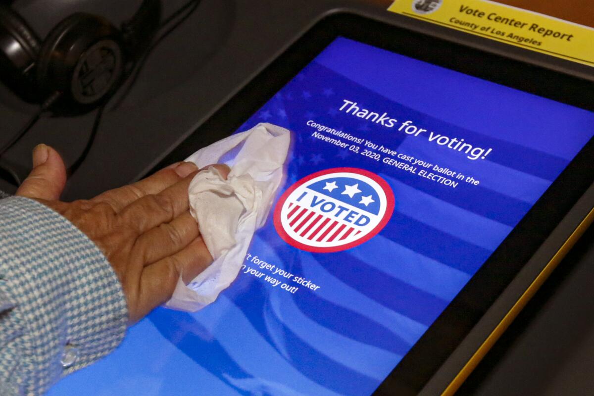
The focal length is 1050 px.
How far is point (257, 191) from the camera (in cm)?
72.1
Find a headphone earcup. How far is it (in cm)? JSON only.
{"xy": [80, 63], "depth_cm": 78.1}
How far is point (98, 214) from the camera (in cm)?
70.9
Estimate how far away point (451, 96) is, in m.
0.76
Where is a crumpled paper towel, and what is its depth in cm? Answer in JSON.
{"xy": [232, 206], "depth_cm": 71.2}
